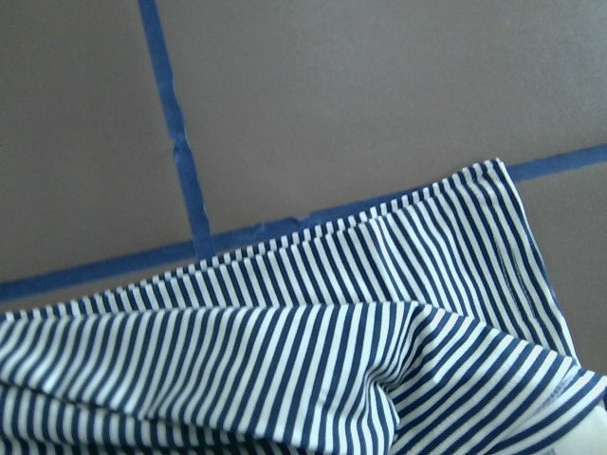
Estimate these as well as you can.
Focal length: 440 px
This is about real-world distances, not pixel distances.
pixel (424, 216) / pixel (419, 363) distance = 0.076 m.
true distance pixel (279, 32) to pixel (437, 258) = 0.153 m.
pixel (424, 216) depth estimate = 0.234 m.
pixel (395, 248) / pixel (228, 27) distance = 0.155 m.
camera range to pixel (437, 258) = 0.228 m.
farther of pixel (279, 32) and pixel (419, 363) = Pixel (279, 32).
